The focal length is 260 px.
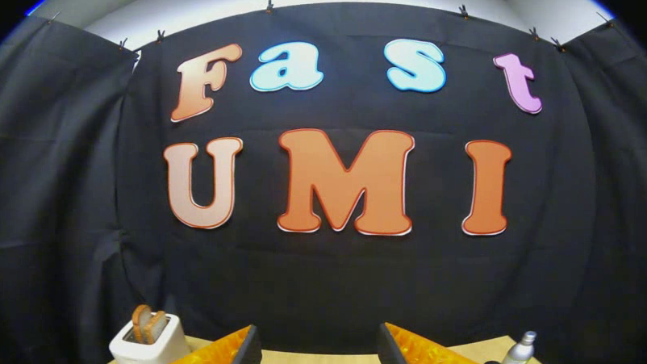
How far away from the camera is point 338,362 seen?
1.670ft

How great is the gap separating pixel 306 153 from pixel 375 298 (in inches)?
19.66

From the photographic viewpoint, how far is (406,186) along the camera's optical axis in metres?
0.675

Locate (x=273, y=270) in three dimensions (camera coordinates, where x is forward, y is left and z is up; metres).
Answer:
(0.713, 0.147, -0.291)

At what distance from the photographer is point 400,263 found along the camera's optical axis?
0.664 m

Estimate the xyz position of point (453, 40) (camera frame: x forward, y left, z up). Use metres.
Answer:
(0.687, -0.428, 0.567)

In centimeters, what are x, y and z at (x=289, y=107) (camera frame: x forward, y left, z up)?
(74.0, 9.7, 25.0)

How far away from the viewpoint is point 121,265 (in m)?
0.716

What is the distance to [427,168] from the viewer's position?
0.671 meters

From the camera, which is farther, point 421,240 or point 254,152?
point 254,152

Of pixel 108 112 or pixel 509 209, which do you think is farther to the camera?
pixel 108 112

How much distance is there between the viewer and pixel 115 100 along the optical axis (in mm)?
841

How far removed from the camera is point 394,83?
0.702 meters

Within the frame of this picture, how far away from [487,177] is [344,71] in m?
0.534

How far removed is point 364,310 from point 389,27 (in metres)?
1.023

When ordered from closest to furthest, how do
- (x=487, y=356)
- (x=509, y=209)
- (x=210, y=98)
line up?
1. (x=487, y=356)
2. (x=509, y=209)
3. (x=210, y=98)

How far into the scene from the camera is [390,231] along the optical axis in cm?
67.1

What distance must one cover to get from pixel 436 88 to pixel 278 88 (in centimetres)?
46.3

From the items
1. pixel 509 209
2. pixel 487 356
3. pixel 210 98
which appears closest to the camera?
pixel 487 356

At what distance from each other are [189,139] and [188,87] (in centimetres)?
23.7

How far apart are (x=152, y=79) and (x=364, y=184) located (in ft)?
3.198

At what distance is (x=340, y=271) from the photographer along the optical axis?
26.91 inches

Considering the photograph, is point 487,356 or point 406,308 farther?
point 406,308
